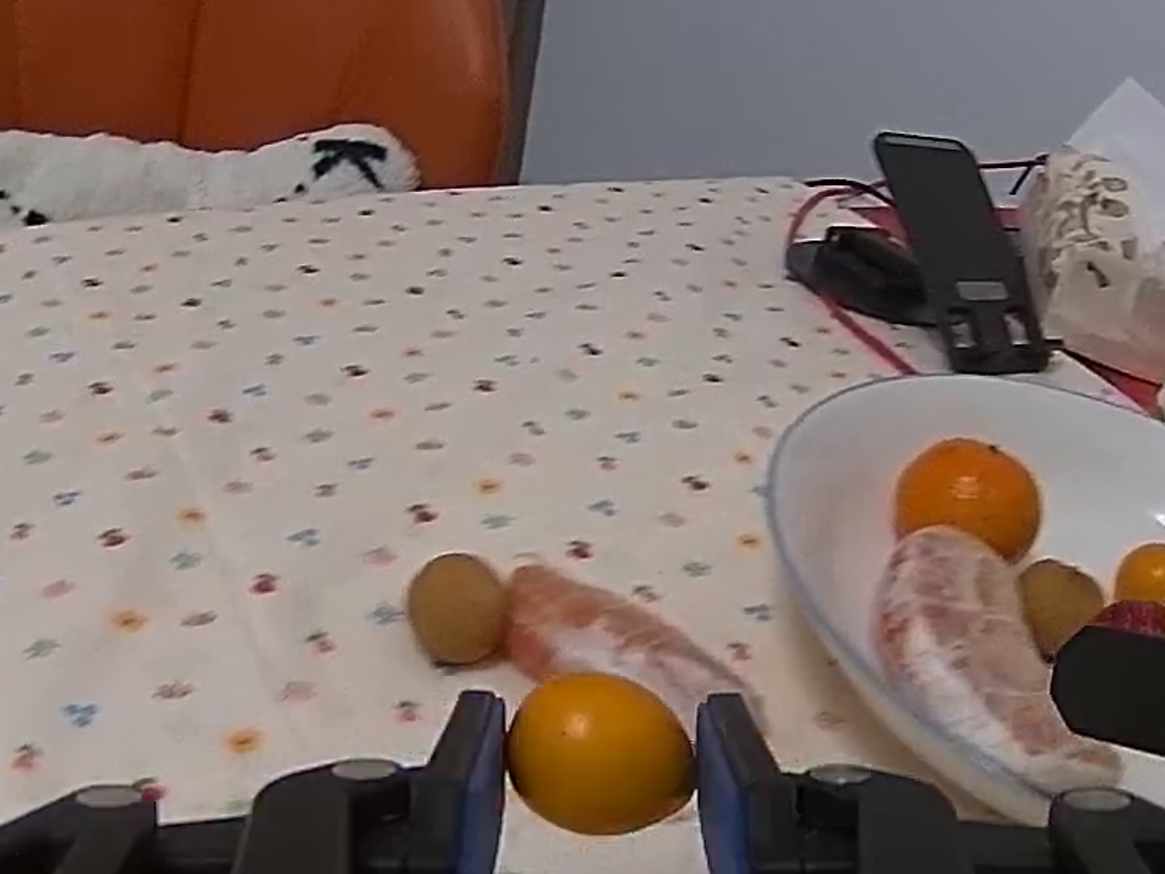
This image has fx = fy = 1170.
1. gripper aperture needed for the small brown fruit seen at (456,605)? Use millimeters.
25 millimeters
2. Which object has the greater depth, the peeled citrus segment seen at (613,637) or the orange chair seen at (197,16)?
the orange chair
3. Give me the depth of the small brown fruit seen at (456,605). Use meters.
0.272 meters
